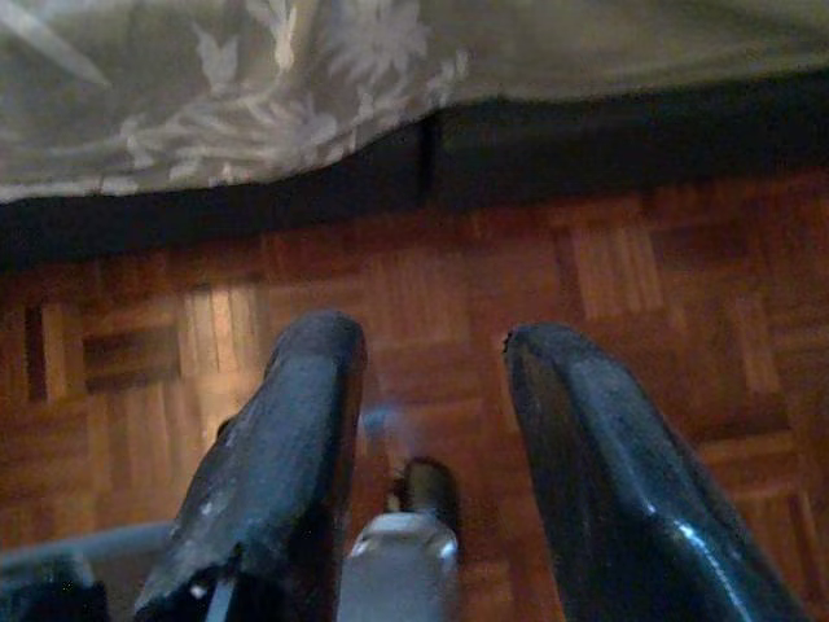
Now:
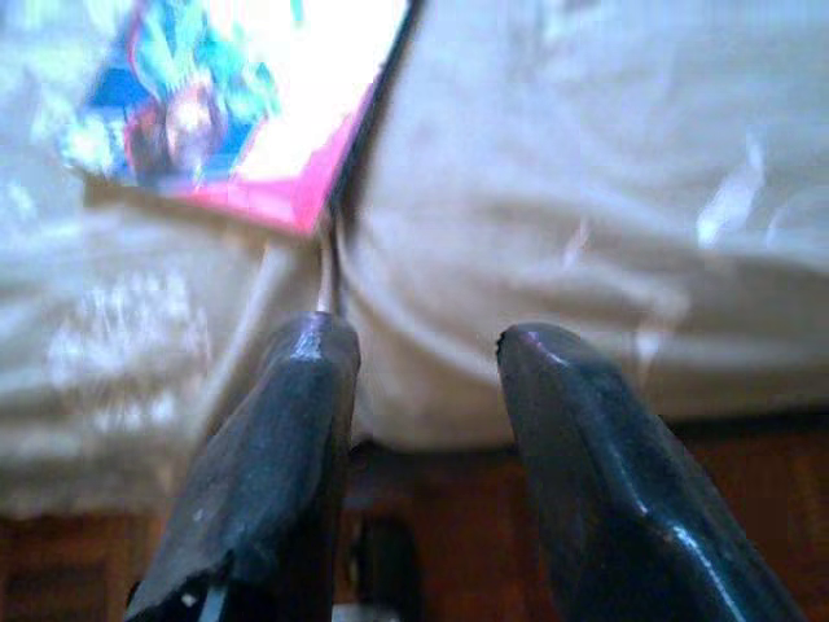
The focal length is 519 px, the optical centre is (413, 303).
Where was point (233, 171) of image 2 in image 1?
out of view
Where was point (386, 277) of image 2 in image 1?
out of view
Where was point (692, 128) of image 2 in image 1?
out of view
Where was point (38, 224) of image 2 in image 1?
out of view
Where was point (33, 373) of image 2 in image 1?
out of view
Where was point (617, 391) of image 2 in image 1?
on the gripper
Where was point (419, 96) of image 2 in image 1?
out of view
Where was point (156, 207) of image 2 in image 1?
out of view
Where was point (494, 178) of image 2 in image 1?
out of view
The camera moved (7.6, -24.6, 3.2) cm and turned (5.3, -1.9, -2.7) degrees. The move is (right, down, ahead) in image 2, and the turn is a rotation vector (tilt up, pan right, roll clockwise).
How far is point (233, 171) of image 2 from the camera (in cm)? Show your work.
Same point in image 1: out of view, so can't triangulate
Depth by eye ~ 26.5 cm
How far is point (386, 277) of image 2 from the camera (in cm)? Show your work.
Same point in image 1: out of view, so can't triangulate
Depth by eye ~ 26.5 cm
